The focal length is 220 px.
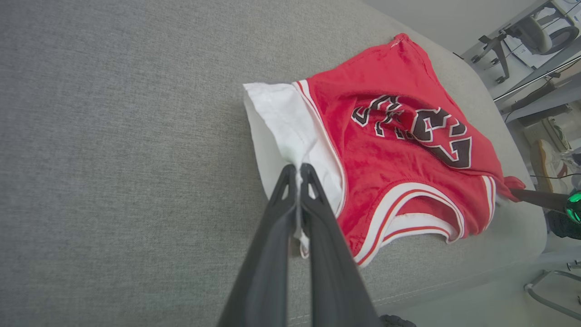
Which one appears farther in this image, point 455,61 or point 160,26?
point 455,61

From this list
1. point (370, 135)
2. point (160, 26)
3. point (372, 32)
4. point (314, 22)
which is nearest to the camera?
point (160, 26)

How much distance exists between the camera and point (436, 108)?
0.255 m

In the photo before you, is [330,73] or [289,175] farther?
[330,73]

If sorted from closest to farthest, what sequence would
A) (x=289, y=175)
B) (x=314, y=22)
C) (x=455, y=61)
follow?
1. (x=289, y=175)
2. (x=314, y=22)
3. (x=455, y=61)

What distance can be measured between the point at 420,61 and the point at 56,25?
43.5 centimetres

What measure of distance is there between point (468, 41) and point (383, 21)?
0.535 metres

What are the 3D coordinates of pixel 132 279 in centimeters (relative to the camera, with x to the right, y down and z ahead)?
(-9.7, 7.7, 13.1)

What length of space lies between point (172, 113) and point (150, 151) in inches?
1.29

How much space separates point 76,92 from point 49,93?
1.5 cm

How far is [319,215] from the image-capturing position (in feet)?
0.241

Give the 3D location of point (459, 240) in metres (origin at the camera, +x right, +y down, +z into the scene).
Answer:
(0.214, 0.110, 0.274)

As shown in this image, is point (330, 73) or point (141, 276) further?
point (330, 73)

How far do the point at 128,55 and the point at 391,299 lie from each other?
1.033 ft

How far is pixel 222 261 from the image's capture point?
15.5cm

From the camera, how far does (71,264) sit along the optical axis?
12.1 centimetres

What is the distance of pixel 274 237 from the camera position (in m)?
0.065

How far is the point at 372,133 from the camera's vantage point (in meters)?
0.247

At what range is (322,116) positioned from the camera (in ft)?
0.677

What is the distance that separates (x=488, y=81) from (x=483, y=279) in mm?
2355

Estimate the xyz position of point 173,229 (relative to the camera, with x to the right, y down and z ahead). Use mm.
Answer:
(-79, 50, 147)

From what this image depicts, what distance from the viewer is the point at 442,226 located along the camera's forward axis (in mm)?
251

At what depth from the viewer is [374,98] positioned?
0.240 m
